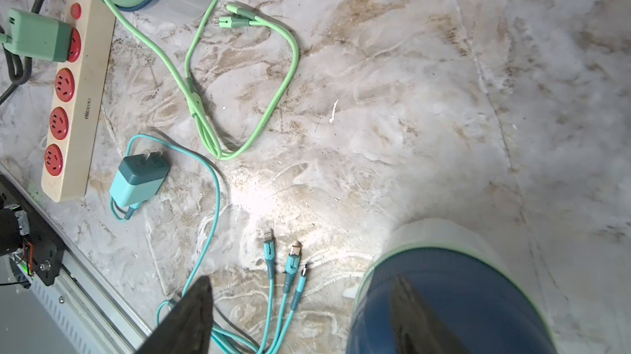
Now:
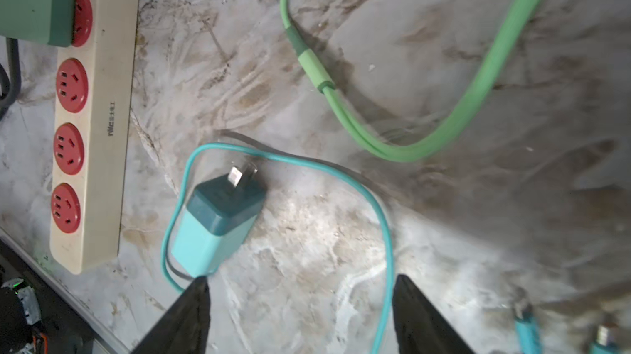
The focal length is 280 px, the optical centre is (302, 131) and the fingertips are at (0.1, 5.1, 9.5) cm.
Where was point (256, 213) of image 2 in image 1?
[162, 178]
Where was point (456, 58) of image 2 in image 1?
[257, 112]
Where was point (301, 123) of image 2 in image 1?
[190, 131]
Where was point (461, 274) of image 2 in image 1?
[250, 220]
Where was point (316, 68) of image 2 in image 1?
[194, 103]
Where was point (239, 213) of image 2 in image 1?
[147, 175]
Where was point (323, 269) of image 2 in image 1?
[193, 213]
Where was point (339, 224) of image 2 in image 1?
[203, 189]
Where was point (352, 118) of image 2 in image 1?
[210, 133]
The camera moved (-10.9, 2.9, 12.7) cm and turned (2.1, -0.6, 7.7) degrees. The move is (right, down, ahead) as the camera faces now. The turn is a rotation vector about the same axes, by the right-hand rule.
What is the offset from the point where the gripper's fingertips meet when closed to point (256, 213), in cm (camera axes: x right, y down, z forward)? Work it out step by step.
Match in image 1: (162, 178)
Lens distortion: small
Corrected for the turn = (162, 178) rotated by (-2.1, 0.6, -7.7) degrees = (173, 207)
Disparity in x = 173 - 256 = -83 px
Pixels from centre = 173 - 302 = -129 px
Depth = (focal length * move right - pixels from centre * move ahead) / disparity = (280 * (-10.9) - (-129) * 12.7) / (-83) = (-3052 - (-1638.3)) / (-83) = -1413.7 / (-83) = 17.0 cm
Right of the camera ≈ -2.8 cm
Down from the camera ≈ 4.7 cm
Offset = (right, down, depth) - fingertips = (-2.8, 4.7, 17.0) - (0.1, 5.1, 9.5) = (-2.9, -0.4, 7.5) cm
Between the fingers? no
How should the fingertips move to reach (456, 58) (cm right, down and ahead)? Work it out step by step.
Match in image 1: (257, 112)
Lens distortion: small
Corrected for the turn = (257, 112) rotated by (-2.1, 0.6, -7.7) degrees = (259, 128)
Disparity in x = 259 - 456 = -197 px
Pixels from centre = 259 - 302 = -43 px
Depth = (focal length * move right - pixels from centre * move ahead) / disparity = (280 * (-10.9) - (-43) * 12.7) / (-197) = (-3052 - (-546.1)) / (-197) = -2505.9 / (-197) = 12.7 cm
Right of the camera ≈ 7.0 cm
Down from the camera ≈ -3.1 cm
Offset = (right, down, depth) - fingertips = (7.0, -3.1, 12.7) - (0.1, 5.1, 9.5) = (6.9, -8.2, 3.2) cm
Between the fingers? no
